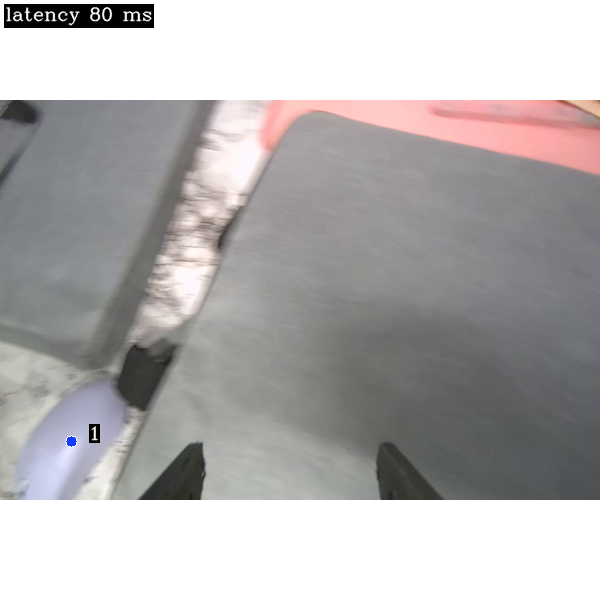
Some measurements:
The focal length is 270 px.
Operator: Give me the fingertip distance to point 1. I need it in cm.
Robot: 22.1 centimeters
